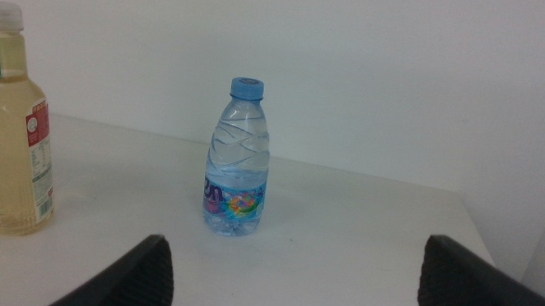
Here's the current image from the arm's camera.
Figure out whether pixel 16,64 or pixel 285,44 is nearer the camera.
Pixel 16,64 is closer.

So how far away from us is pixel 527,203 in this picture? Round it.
Close to 66 centimetres.

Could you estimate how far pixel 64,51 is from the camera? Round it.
Maybe 66 centimetres.

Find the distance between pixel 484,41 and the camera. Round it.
Estimated at 58 centimetres.

